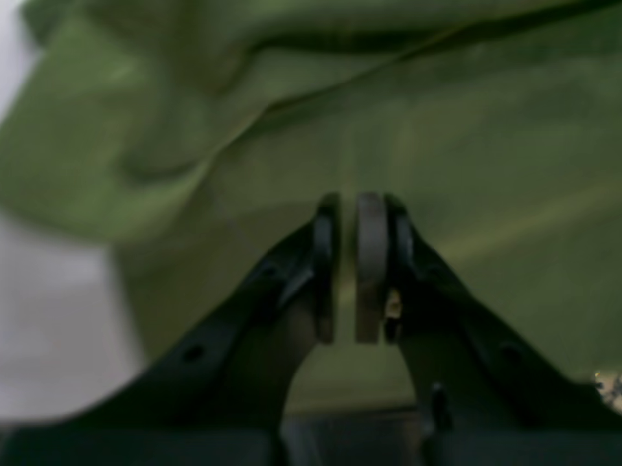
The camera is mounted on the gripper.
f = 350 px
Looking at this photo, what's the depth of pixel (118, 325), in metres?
about 0.176 m
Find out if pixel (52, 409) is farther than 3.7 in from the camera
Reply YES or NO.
YES
